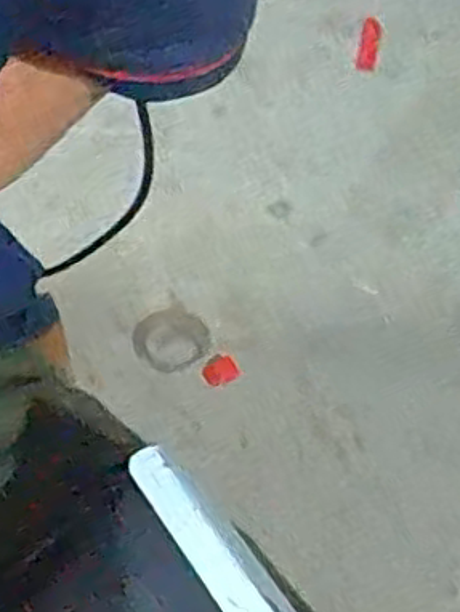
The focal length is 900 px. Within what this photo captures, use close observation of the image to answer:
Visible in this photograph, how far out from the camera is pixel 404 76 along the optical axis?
1.031 meters

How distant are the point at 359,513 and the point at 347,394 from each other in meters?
0.103

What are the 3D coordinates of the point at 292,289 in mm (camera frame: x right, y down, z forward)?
(54, -14, 791)

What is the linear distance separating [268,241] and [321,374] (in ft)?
0.519

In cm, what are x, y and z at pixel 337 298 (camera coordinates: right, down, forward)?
(9.2, -0.6, 78.6)

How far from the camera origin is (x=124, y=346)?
2.377 ft

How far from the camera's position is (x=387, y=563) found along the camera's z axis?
2.021ft

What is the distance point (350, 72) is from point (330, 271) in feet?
1.111

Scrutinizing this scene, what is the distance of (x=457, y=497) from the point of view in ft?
2.153

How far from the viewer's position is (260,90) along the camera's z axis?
98.8cm

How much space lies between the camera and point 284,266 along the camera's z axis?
0.808 metres

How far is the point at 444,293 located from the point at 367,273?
68 mm

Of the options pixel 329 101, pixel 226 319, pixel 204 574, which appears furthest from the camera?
pixel 329 101

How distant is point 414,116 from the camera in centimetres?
100.3

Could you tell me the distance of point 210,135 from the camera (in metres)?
0.908

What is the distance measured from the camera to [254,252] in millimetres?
812

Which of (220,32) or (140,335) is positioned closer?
(220,32)

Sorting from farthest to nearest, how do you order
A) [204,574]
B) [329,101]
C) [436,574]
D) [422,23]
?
[422,23] → [329,101] → [436,574] → [204,574]

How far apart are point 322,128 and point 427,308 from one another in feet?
0.918

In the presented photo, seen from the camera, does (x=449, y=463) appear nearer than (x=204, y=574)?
No

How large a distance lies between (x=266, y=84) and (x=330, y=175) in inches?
6.40

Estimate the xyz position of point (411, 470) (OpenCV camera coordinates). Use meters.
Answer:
(0.132, 0.121, 0.665)

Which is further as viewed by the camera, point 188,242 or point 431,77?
point 431,77
